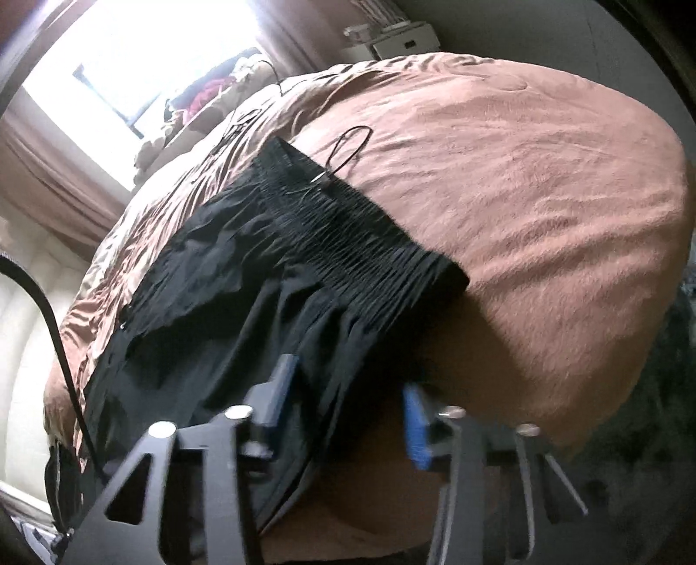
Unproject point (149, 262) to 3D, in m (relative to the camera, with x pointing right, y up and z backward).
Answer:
(-0.394, 0.068, -0.439)

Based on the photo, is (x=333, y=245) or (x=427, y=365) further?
(x=333, y=245)

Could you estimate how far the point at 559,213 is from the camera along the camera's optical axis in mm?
110

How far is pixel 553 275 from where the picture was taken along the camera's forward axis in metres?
0.100

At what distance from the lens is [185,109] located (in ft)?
4.061

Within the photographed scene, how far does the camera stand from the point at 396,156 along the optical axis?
0.640 feet

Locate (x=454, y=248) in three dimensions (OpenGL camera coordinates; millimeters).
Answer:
(56, 25, -133)

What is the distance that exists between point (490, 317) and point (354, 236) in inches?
3.40

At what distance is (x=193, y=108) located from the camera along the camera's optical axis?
47.68 inches

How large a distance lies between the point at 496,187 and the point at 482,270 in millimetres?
62

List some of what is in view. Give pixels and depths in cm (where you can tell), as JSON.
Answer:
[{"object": "gathered elastic waistband", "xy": [361, 235], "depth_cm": 15.3}, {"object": "bright window", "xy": [131, 65]}]

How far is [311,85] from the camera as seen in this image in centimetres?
37.6

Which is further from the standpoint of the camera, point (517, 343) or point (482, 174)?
point (482, 174)

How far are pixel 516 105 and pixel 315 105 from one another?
311 mm

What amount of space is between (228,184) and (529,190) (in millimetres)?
399

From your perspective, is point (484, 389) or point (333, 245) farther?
point (333, 245)

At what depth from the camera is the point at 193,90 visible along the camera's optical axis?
115.5cm

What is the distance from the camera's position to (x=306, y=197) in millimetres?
197
